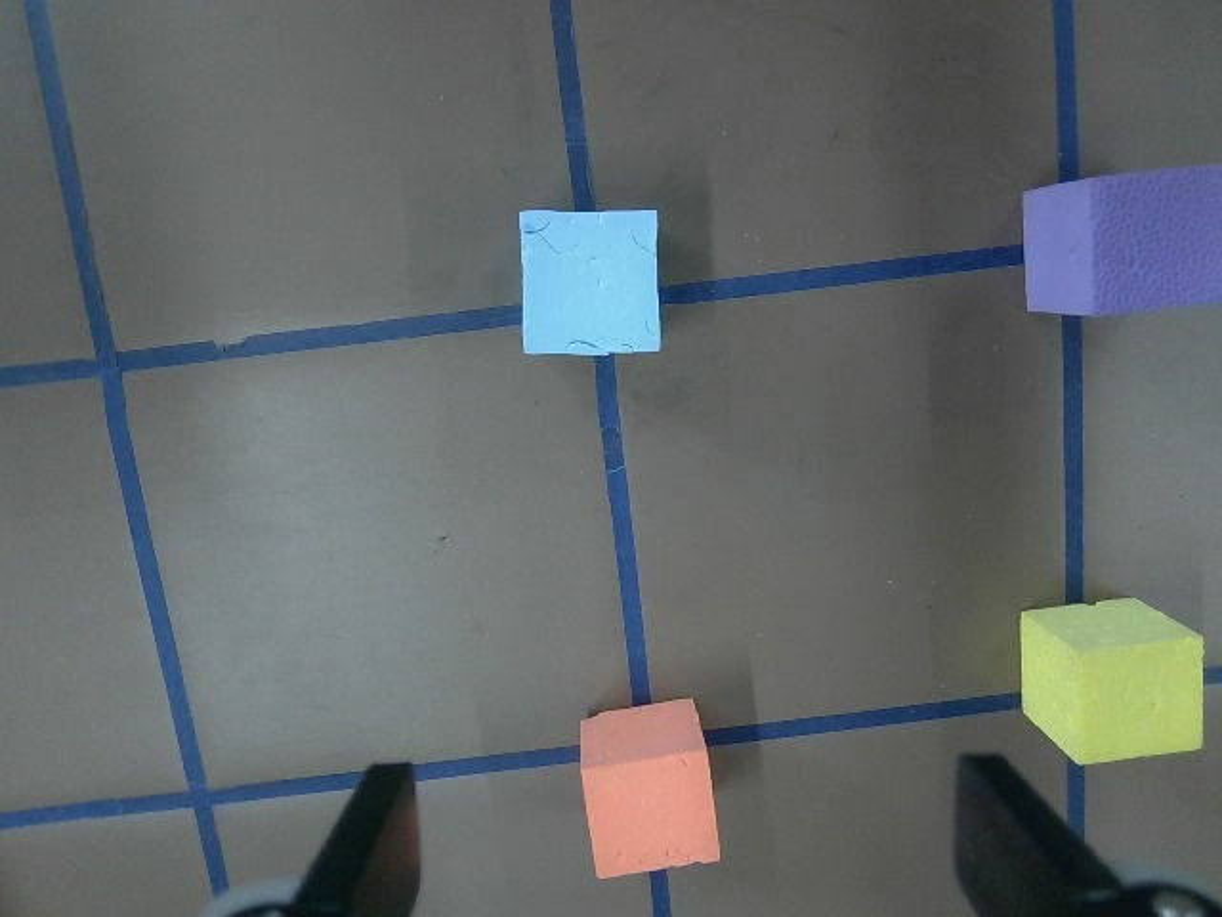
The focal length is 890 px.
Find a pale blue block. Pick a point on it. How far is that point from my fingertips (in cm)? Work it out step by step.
Where the fingertips would meet: at (680, 778), depth: about 16.0 cm
Pale blue block: at (587, 262), depth: about 37.9 cm
Ahead = object depth - fingertip depth = 37.9 - 16.0 = 21.9 cm
Right of the fingertips: about -2.4 cm
Down from the fingertips: about -14.1 cm
Straight-line distance = sqrt(ahead^2 + right^2 + down^2) = sqrt(21.9^2 + (-2.4)^2 + (-14.1)^2) = 26.2 cm
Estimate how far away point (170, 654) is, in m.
0.47
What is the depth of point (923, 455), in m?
0.46
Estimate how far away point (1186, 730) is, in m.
0.42
